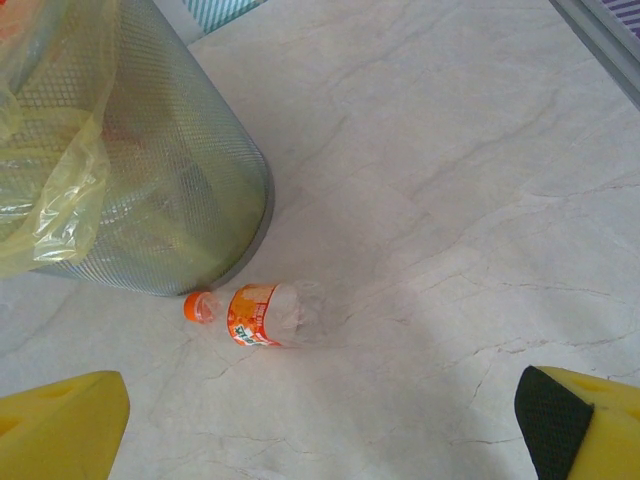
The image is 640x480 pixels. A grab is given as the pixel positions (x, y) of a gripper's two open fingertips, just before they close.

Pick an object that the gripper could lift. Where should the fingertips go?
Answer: [[258, 357], [311, 275]]

